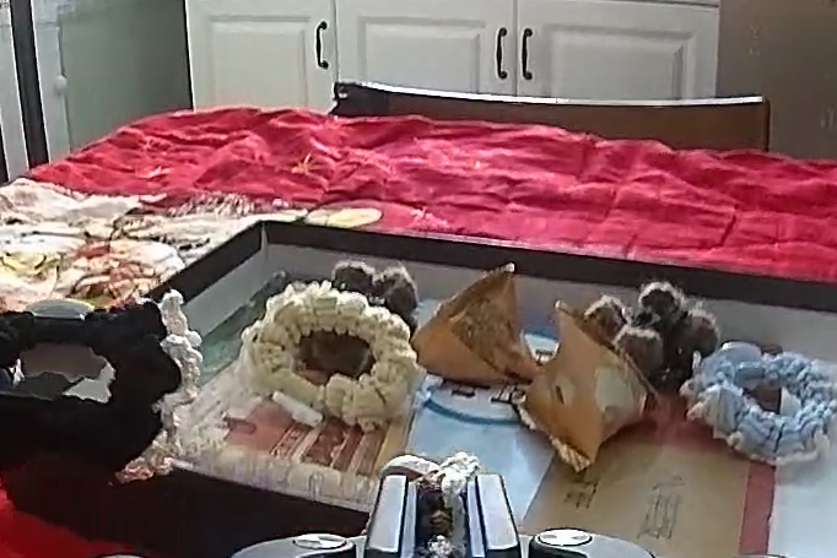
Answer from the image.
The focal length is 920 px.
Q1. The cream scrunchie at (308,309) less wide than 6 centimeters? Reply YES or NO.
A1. NO

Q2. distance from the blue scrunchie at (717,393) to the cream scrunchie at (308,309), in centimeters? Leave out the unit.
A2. 16.6

